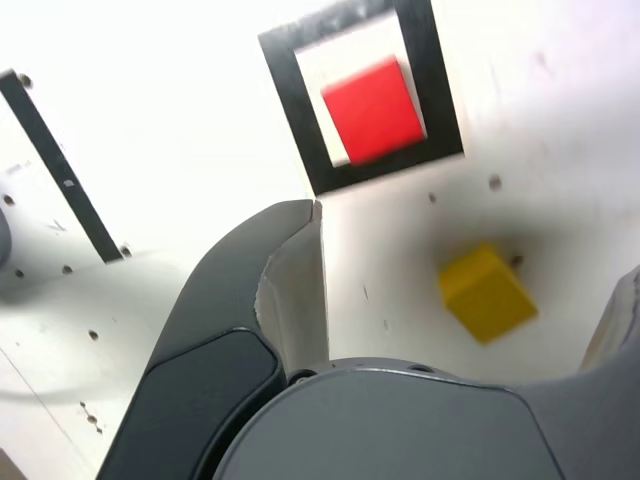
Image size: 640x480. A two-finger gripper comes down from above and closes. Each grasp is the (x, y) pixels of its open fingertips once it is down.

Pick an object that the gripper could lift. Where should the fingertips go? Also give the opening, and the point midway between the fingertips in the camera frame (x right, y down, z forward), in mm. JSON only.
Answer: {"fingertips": [[442, 310], [527, 258]], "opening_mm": 65, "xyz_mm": [110, 30, 258]}

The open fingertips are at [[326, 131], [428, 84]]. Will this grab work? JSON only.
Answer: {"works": true}

